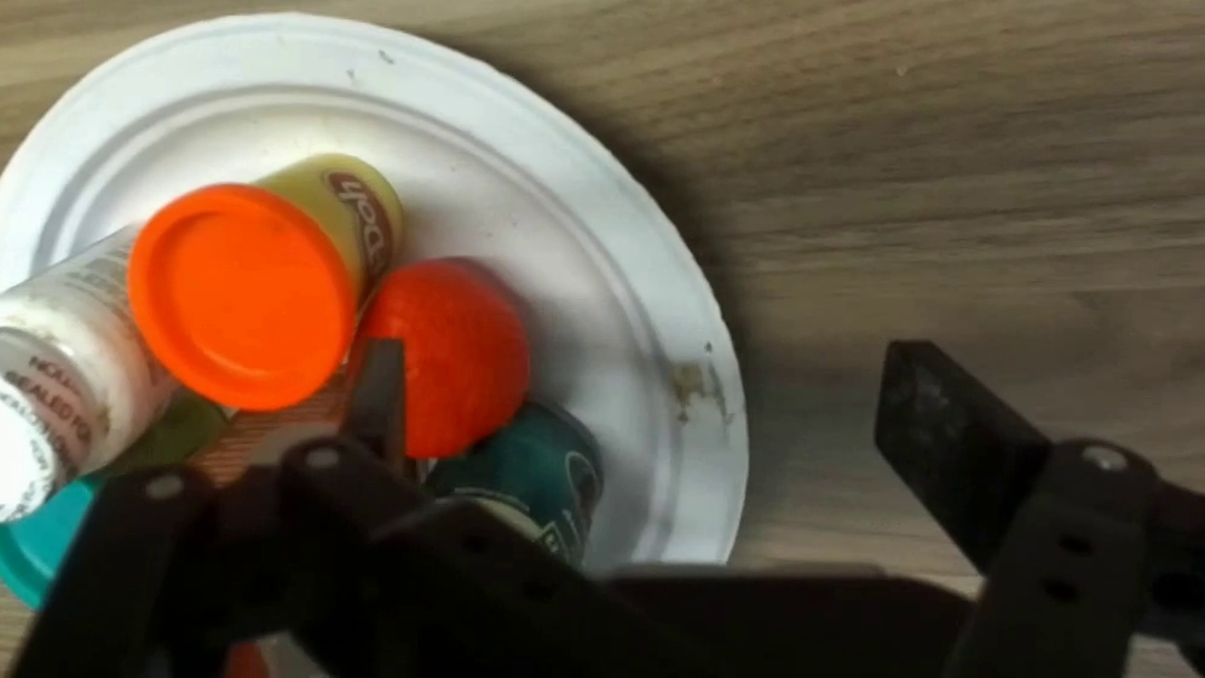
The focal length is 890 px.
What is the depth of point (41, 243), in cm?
24.6
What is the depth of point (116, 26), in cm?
23.8
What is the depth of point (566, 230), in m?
0.21
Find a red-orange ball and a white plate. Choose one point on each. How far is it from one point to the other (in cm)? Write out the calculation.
Red-orange ball: at (462, 351), depth ≈ 19.8 cm
White plate: at (645, 253), depth ≈ 19.8 cm
Difference across the image ≈ 4.6 cm
Depth difference = 19.8 - 19.8 = 0.0 cm
Distance = √(difference across the image² + depth difference²) = √(4.6² + 0.0²) = 4.6 cm
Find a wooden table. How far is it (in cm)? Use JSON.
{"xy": [972, 170], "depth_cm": 19.3}
